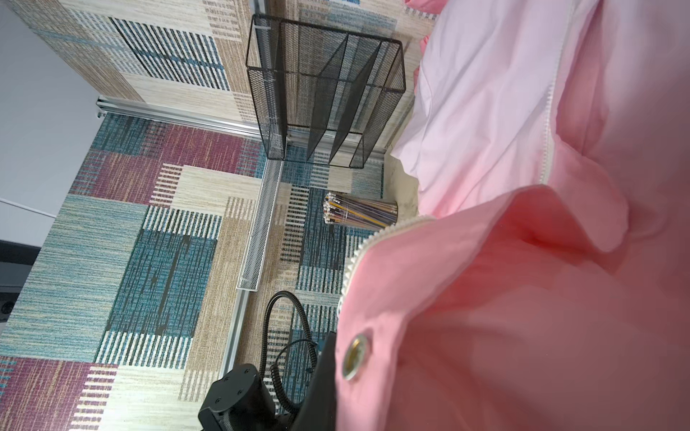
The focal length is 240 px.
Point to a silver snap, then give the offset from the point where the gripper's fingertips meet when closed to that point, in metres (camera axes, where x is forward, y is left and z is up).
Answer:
(355, 356), offset (-0.018, -0.005, 0.008)

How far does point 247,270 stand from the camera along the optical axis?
685mm

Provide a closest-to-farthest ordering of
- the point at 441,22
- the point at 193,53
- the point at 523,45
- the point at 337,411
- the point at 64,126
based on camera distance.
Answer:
the point at 337,411 < the point at 523,45 < the point at 441,22 < the point at 193,53 < the point at 64,126

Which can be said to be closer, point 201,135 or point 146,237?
point 146,237

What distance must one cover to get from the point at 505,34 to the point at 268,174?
0.68m

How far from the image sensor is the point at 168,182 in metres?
0.77

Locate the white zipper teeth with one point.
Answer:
(358,257)

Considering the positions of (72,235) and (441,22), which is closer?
(441,22)

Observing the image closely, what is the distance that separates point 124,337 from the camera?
63.5 cm

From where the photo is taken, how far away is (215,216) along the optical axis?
2.500 feet

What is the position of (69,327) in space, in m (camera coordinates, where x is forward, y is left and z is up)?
(0.622, 0.698, -0.274)

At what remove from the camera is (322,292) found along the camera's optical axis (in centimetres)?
75.2

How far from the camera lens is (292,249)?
77.5 cm

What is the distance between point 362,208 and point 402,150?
0.739 feet

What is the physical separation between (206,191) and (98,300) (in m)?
0.38

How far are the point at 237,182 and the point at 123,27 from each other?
1.379ft

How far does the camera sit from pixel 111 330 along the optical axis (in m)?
0.63

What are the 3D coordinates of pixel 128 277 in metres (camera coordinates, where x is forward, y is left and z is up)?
(0.675, 0.591, -0.167)

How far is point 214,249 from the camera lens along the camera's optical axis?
0.73 m
